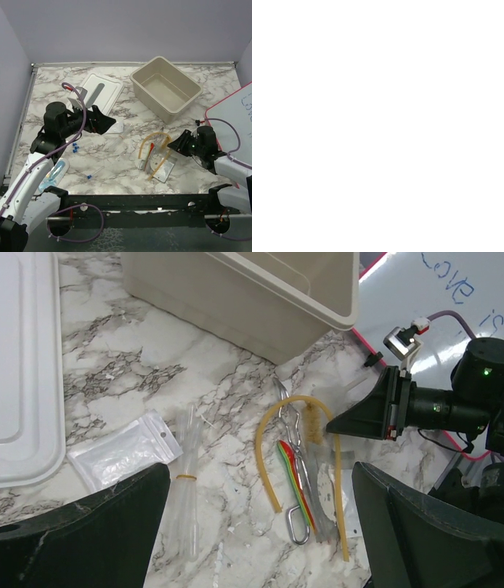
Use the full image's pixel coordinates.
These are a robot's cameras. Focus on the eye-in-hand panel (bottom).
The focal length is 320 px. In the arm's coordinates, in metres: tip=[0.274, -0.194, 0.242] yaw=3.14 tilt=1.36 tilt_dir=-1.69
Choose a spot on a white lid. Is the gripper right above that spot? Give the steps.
White lid: at (4, 361)
Going straight down, the gripper lands at: (165, 534)
Gap right in the image ≈ -0.176 m
Gap up in the image ≈ 0.143 m
Image right, in the arm's axes = (cos(yaw), sin(yaw)) = (cos(3.14), sin(3.14)) = (-1.000, 0.002)
Image up, in the arm's axes = (-sin(yaw), cos(yaw)) = (-0.002, -1.000)
Move = gap right * image right + gap up * image up = -0.176 * (-1.000, 0.002) + 0.143 * (-0.002, -1.000) = (0.176, -0.143) m
New position = tip + move = (0.274, -0.194) + (0.176, -0.143) = (0.450, -0.337) m
Length of the move = sqrt(0.176^2 + (-0.143)^2) = 0.227 m
Lined up (within 0.02 m)? 0.227 >= 0.02, so no
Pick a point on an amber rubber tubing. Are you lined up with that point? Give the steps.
Amber rubber tubing: at (259, 449)
Going straight down, the gripper lands at: (165, 534)
Gap right in the image ≈ 0.103 m
Gap up in the image ≈ 0.114 m
Image right, in the arm's axes = (cos(yaw), sin(yaw)) = (cos(3.14), sin(3.14)) = (-1.000, 0.002)
Image up, in the arm's axes = (-sin(yaw), cos(yaw)) = (-0.002, -1.000)
Move = gap right * image right + gap up * image up = 0.103 * (-1.000, 0.002) + 0.114 * (-0.002, -1.000) = (-0.103, -0.114) m
New position = tip + move = (0.274, -0.194) + (-0.103, -0.114) = (0.171, -0.308) m
Length of the move = sqrt((-0.103)^2 + (-0.114)^2) = 0.154 m
Lined up (within 0.02 m)? 0.154 >= 0.02, so no
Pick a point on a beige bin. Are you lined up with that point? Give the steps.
Beige bin: at (207, 295)
Going straight down, the gripper lands at: (165, 534)
Gap right in the image ≈ -0.008 m (measured parallel to the ground, though from here the point appears right of the landing spot)
Gap up in the image ≈ 0.257 m
Image right, in the arm's axes = (cos(yaw), sin(yaw)) = (cos(3.14), sin(3.14)) = (-1.000, 0.002)
Image up, in the arm's axes = (-sin(yaw), cos(yaw)) = (-0.002, -1.000)
Move = gap right * image right + gap up * image up = -0.008 * (-1.000, 0.002) + 0.257 * (-0.002, -1.000) = (0.007, -0.257) m
New position = tip + move = (0.274, -0.194) + (0.007, -0.257) = (0.281, -0.451) m
Length of the move = sqrt(0.007^2 + (-0.257)^2) = 0.257 m
Lined up (within 0.02 m)? 0.257 >= 0.02, so no
